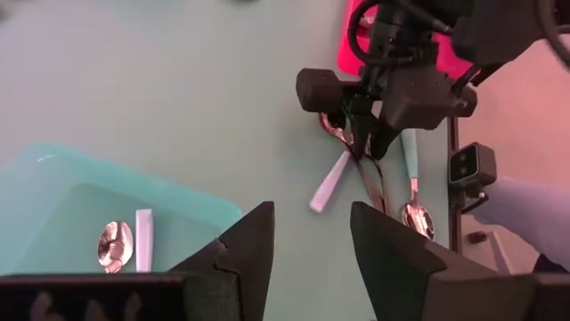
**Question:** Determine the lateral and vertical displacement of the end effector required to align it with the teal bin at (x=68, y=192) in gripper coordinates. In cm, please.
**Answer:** 22.3 left, then 6.5 down

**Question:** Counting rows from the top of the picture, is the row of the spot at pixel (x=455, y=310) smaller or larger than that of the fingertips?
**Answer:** Larger.

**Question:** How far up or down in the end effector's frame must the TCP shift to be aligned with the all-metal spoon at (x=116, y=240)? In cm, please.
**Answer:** 10.1 down

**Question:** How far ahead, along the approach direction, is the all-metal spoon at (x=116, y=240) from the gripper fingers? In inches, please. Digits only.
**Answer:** 5.0

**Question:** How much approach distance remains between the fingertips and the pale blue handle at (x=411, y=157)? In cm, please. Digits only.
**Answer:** 24.8

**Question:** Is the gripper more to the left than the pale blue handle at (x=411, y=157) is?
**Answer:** Yes.

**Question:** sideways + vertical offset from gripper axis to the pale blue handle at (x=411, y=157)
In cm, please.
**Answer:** 14.5 right, then 6.1 down

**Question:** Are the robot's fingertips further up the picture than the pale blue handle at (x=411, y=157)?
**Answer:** No.

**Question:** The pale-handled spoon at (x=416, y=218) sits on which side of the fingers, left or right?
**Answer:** right

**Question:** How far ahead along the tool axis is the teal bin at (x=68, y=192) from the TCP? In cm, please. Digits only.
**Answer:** 15.3

